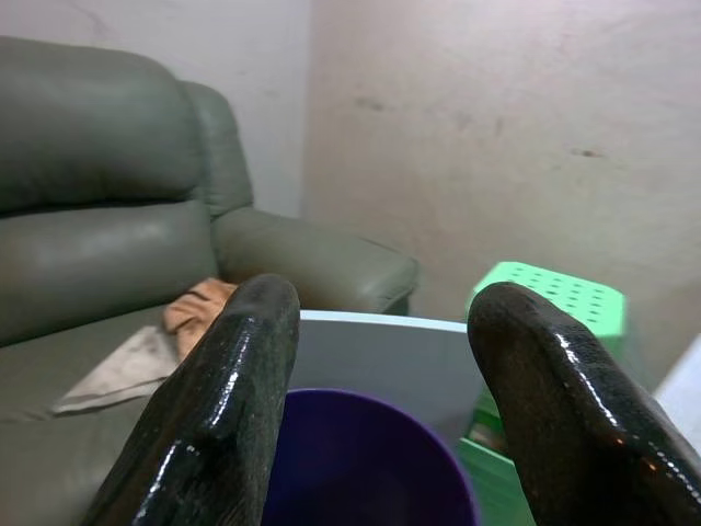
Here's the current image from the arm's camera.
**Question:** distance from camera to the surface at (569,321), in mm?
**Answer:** Roughly 76 mm

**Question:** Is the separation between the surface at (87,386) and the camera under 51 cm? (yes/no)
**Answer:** No

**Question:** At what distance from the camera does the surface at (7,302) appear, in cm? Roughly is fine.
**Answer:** Roughly 84 cm

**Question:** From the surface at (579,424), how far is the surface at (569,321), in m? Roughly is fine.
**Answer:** Roughly 0.02 m

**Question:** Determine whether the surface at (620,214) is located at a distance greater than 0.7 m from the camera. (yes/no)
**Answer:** Yes

